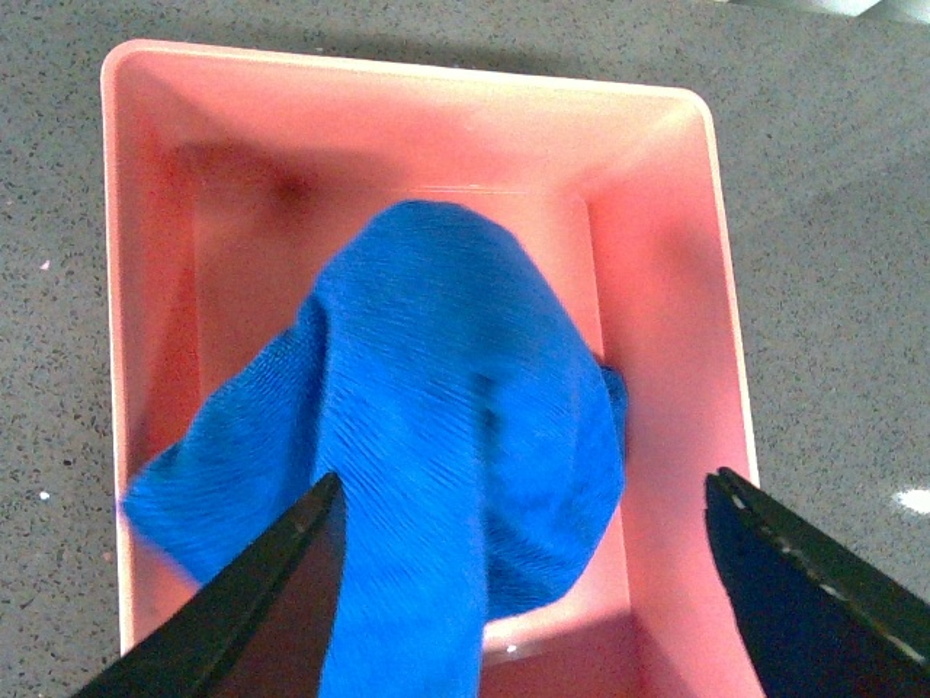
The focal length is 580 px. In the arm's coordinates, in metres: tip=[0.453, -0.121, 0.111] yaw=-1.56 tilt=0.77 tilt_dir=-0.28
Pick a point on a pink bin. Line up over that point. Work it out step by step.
Pink bin: pixel (394, 118)
Where the gripper would land: (413, 480)
Gap right in the picture ≈ -0.006 m
Gap up in the picture ≈ 0.154 m
Picture right, in the arm's axes = (cos(yaw), sin(yaw)) = (cos(-1.56), sin(-1.56)) = (0.011, -1.000)
Picture up, in the arm's axes = (-sin(yaw), cos(yaw)) = (1.000, 0.011)
Move = gap right * picture right + gap up * picture up = -0.006 * (0.011, -1.000) + 0.154 * (1.000, 0.011) = (0.154, 0.008) m
New position = tip + move = (0.453, -0.121) + (0.154, 0.008) = (0.607, -0.113) m
Length of the move = sqrt(0.154^2 + 0.008^2) = 0.154 m
Already lined up (within 0.02 m)? 0.154 >= 0.02, so no
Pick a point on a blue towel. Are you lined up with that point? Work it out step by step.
Blue towel: pixel (452, 422)
Where the gripper would land: (413, 480)
Gap right in the picture ≈ 0.012 m
Gap up in the picture ≈ 0.019 m
Picture right, in the arm's axes = (cos(yaw), sin(yaw)) = (cos(-1.56), sin(-1.56)) = (0.011, -1.000)
Picture up, in the arm's axes = (-sin(yaw), cos(yaw)) = (1.000, 0.011)
Move = gap right * picture right + gap up * picture up = 0.012 * (0.011, -1.000) + 0.019 * (1.000, 0.011) = (0.019, -0.012) m
New position = tip + move = (0.453, -0.121) + (0.019, -0.012) = (0.472, -0.133) m
Length of the move = sqrt(0.019^2 + (-0.012)^2) = 0.022 m
Lined up (within 0.02 m)? 0.022 >= 0.02, so no
